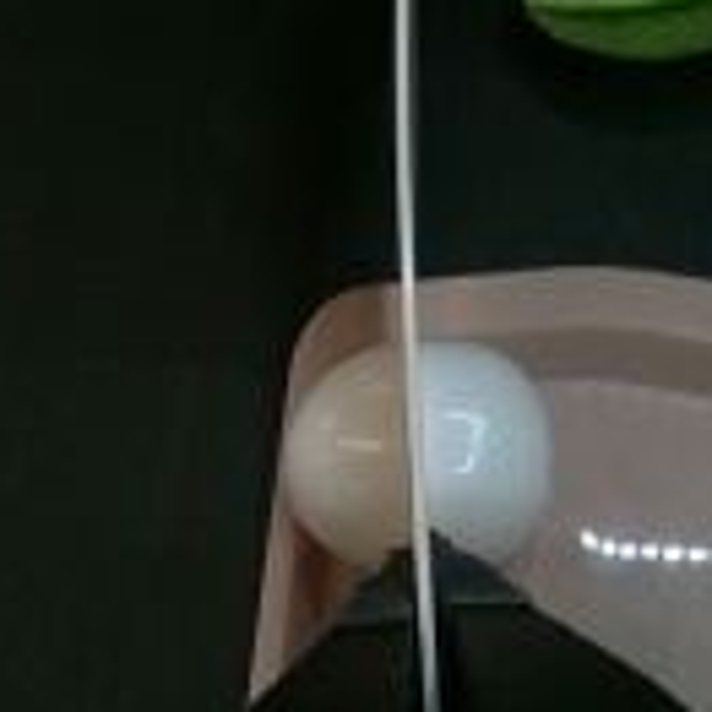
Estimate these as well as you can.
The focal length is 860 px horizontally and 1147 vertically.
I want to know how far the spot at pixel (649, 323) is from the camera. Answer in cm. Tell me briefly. Depth: 18.8 cm.
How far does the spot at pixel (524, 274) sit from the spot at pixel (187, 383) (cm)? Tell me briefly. I get 9.3 cm.
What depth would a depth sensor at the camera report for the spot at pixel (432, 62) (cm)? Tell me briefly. Around 23.8 cm.
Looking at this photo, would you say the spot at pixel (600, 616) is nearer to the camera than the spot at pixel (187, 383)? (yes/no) Yes.
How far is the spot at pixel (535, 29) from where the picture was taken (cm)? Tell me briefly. The camera is 23.5 cm from the spot at pixel (535, 29).
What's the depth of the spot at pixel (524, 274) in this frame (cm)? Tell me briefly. I'd say 19.9 cm.
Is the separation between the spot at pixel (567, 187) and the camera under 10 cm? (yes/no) No.
